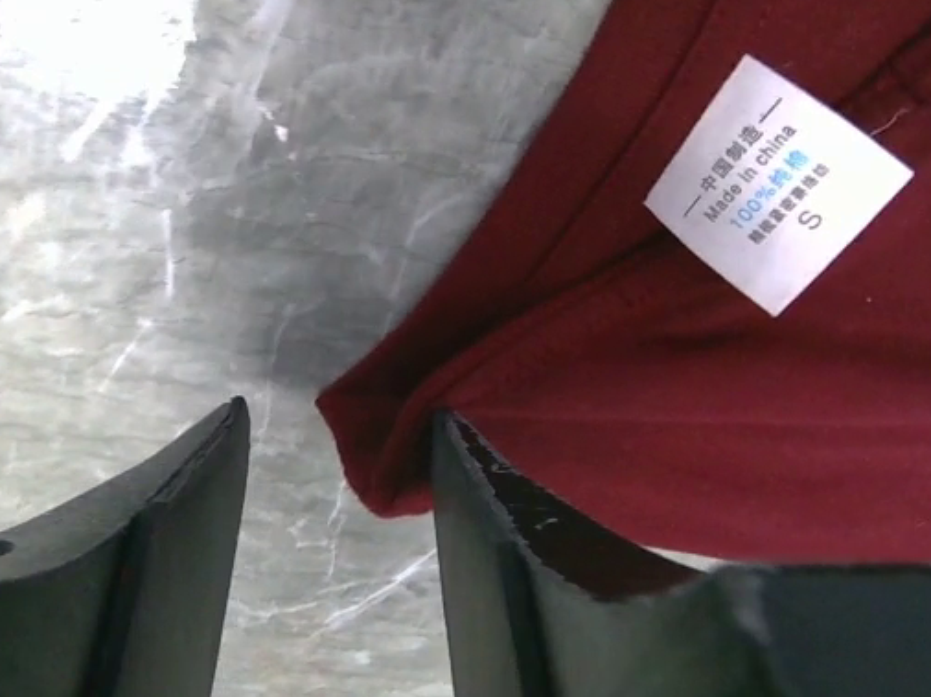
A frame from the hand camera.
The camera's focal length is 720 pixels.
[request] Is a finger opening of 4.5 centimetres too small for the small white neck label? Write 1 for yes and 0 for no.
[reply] 0
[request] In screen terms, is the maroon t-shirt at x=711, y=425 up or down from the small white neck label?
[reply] Down.
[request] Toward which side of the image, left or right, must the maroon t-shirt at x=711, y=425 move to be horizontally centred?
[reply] Left.
